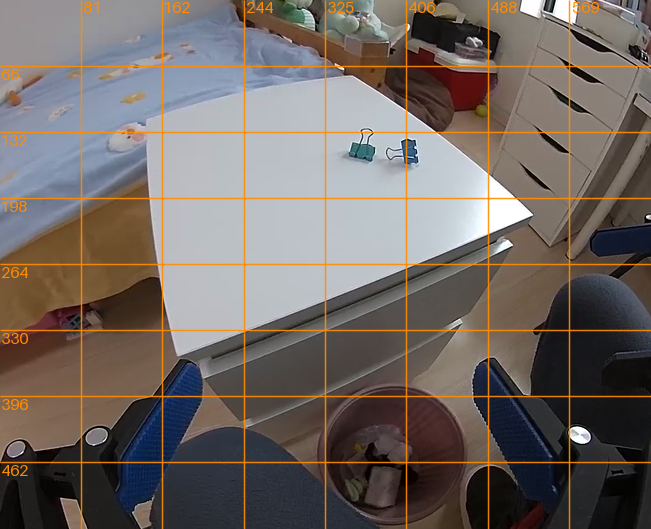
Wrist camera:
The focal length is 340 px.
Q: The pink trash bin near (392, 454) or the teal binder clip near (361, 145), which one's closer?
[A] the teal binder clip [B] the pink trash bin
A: [A]
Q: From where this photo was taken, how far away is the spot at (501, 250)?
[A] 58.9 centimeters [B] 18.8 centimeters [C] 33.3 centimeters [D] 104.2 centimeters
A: [C]
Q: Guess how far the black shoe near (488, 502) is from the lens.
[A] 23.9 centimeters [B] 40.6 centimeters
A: [B]
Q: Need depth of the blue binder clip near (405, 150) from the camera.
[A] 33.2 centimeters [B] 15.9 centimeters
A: [A]
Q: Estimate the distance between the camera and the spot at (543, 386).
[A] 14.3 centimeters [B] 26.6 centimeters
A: [B]
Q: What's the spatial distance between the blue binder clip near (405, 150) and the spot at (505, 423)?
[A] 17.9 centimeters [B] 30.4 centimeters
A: [B]
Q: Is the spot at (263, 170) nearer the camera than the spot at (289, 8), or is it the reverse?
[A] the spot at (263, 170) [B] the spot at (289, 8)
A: [A]
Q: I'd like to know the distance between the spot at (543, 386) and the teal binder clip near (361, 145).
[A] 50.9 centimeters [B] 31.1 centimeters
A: [B]
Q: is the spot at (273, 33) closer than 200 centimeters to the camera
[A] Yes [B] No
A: [A]
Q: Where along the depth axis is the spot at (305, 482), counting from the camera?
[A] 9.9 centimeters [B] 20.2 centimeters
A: [B]
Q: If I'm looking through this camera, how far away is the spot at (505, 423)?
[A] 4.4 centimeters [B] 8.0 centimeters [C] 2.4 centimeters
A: [B]
